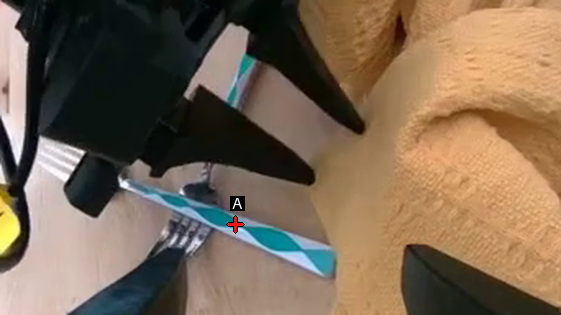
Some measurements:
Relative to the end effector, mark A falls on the left.
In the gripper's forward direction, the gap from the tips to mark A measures 16 cm.
